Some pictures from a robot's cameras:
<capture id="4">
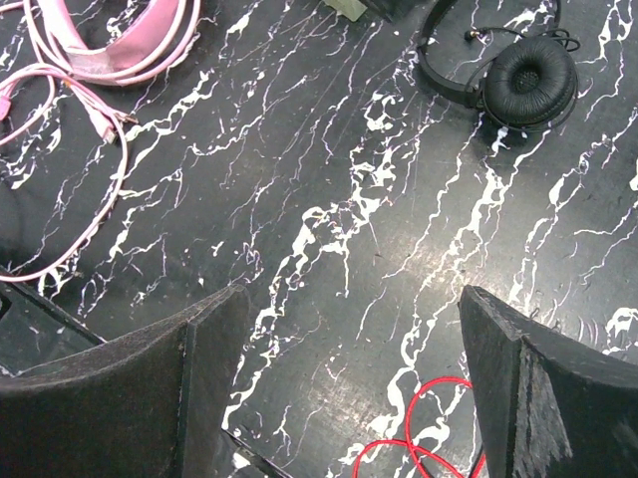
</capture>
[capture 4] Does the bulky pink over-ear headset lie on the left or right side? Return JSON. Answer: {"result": "left"}
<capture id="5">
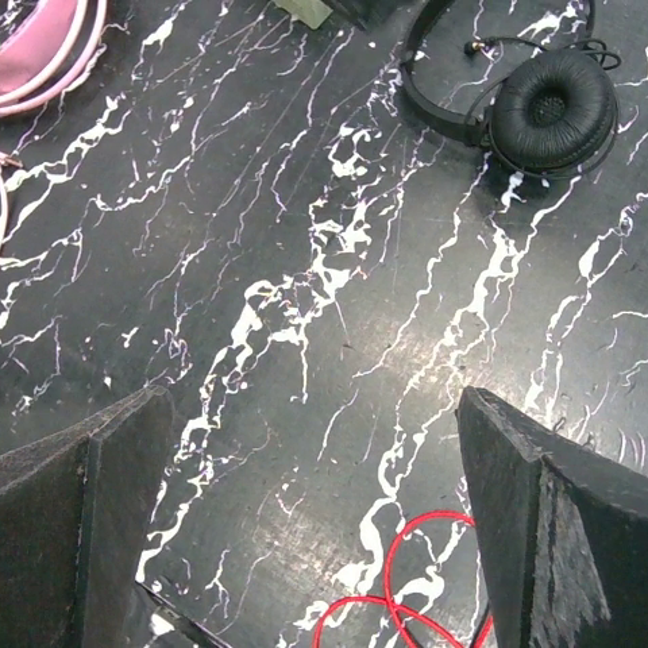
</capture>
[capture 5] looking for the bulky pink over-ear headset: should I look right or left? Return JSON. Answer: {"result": "left"}
